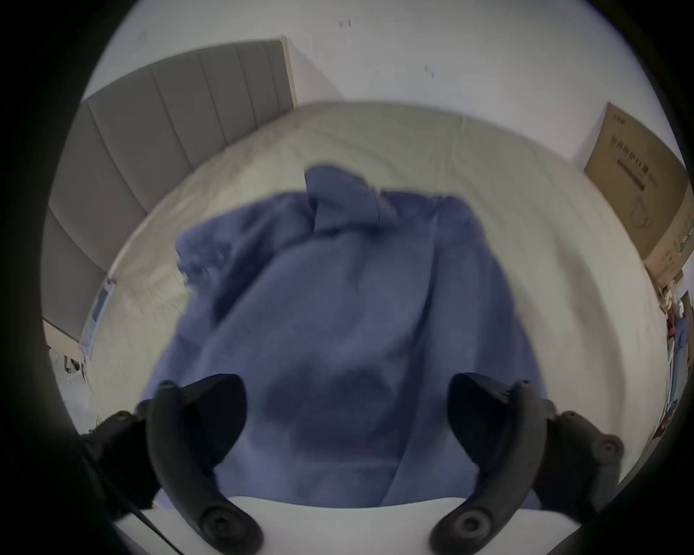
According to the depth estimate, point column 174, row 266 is 20.1 cm from the camera.
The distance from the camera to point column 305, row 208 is 17.8 cm.
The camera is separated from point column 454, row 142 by 31.9 cm.
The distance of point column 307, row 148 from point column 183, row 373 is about 37.0 cm.
